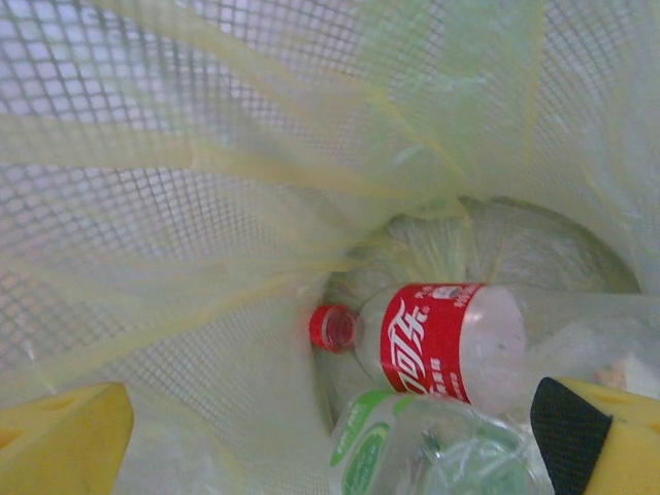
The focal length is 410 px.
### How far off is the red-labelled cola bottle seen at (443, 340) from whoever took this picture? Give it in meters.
That's 0.176 m.

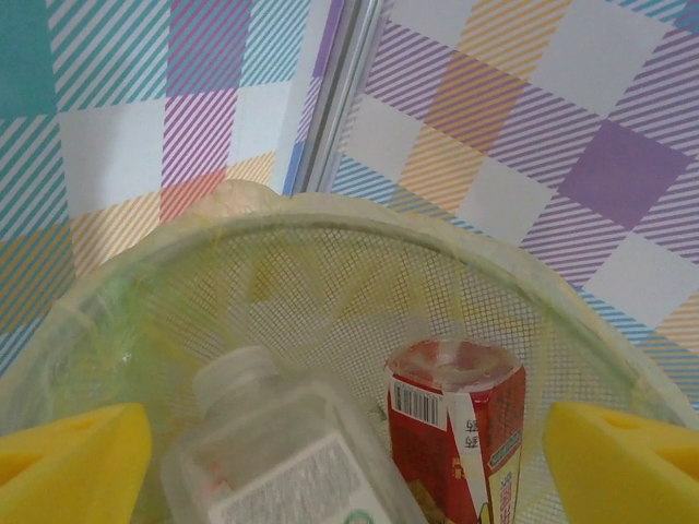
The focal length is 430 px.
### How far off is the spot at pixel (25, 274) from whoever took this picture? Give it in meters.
That's 0.325 m.

